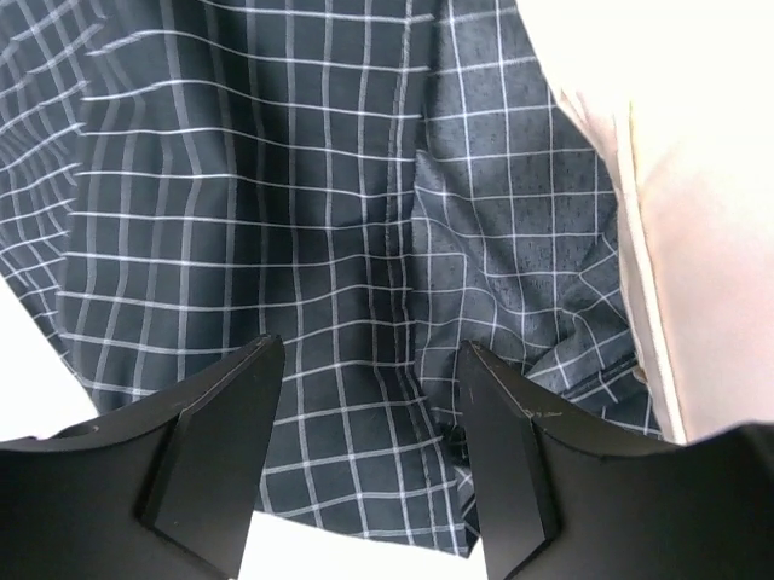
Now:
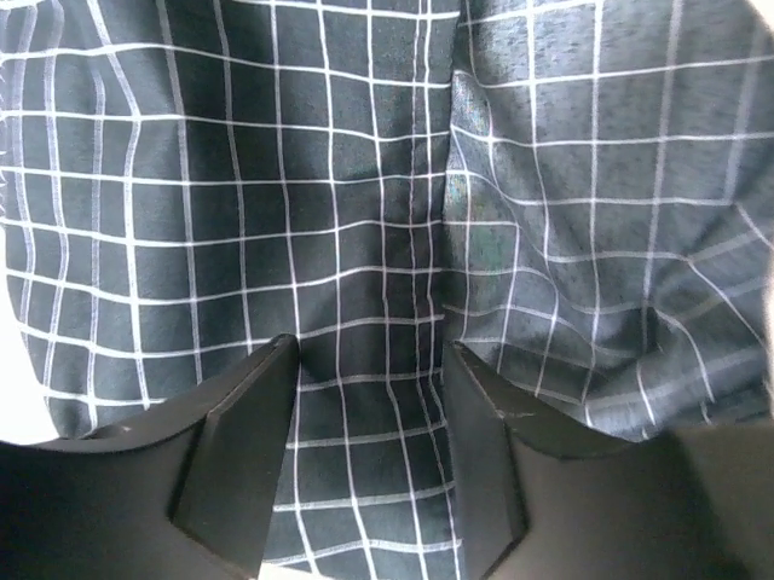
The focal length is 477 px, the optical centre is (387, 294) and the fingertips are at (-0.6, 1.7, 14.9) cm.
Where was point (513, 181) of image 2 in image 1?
[460, 221]
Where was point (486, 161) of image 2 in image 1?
[441, 209]
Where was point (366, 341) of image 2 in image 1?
[358, 336]
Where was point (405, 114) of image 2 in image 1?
[383, 179]
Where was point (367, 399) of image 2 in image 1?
[359, 377]
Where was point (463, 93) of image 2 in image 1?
[424, 164]
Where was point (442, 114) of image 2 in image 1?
[408, 178]
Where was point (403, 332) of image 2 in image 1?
[385, 331]
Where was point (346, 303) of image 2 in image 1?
[341, 311]
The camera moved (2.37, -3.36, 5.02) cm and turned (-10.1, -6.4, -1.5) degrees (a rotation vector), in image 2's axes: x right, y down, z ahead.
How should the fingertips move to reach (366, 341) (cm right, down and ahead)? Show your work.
In image 1: (358, 336)
Lens distortion: small
Without the rotation = (358, 336) rotated by (10.1, 6.4, 1.5) degrees = (411, 252)
Parallax in y = 252 - 341 = -89 px
Pixels from centre = 252 - 294 = -42 px
Depth = (focal length × move down - pixels from centre × move ahead) / parallax = (477 × (-3.36) - (-42) × 5.02) / (-89) = (-1602.72 - (-210.84)) / (-89) = -1391.88 / (-89) = 15.6 cm
Right of the camera = (x - centre x) × depth / focal length = (366 - 387) × 15.6 / 477 = -0.7 cm
Down from the camera = (y - centre y) × depth / focal length = (341 - 294) × 15.6 / 477 = 1.5 cm
From the fingertips = (right, down, depth) - fingertips = (-0.7, 1.5, 15.6) - (-0.6, 1.7, 14.9) = (-0.1, -0.2, 0.7) cm
Between the fingers? maybe
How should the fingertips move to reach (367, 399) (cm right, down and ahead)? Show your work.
In image 1: (359, 377)
Lens distortion: small
Without the rotation = (359, 377) rotated by (10.1, 6.4, 1.5) degrees = (411, 292)
Parallax in y = 292 - 399 = -107 px
Pixels from centre = 292 - 294 = -2 px
Depth = (focal length × move down - pixels from centre × move ahead) / parallax = (477 × (-3.36) - (-2) × 5.02) / (-107) = (-1602.72 - (-10.04)) / (-107) = -1592.68 / (-107) = 14.9 cm
Right of the camera = (x - centre x) × depth / focal length = (367 - 387) × 14.9 / 477 = -0.6 cm
Down from the camera = (y - centre y) × depth / focal length = (399 - 294) × 14.9 / 477 = 3.3 cm
From the fingertips = (right, down, depth) - fingertips = (-0.6, 3.3, 14.9) - (-0.6, 1.7, 14.9) = (0.0, 1.6, 0.0) cm
Between the fingers? yes
